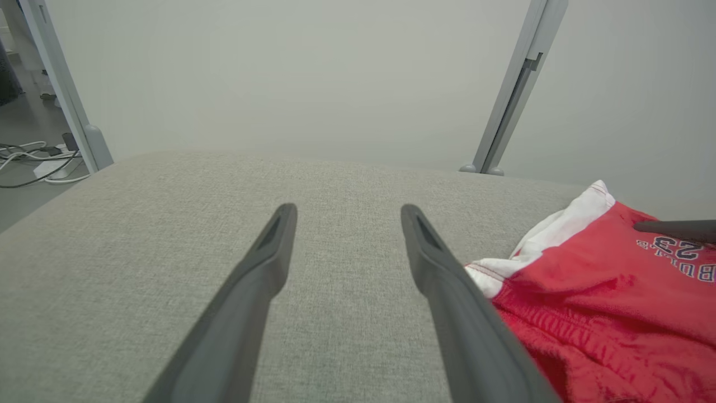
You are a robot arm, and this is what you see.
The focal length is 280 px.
Q1. hey which is further back, the garment at (603, 302) or the spot at pixel (361, 254)
A1. the spot at pixel (361, 254)

Q2. Give an estimate of the distance between the spot at pixel (170, 25) and the garment at (603, 302).
A2. 789 mm

Q3. The spot at pixel (363, 234) to the spot at pixel (570, 346), how far?
A3. 156 mm

Q4. What's the depth to the spot at pixel (170, 25)?
A4. 558 mm

Q5. So how far away from us is the spot at pixel (239, 112) in this picture?
A5. 653 mm

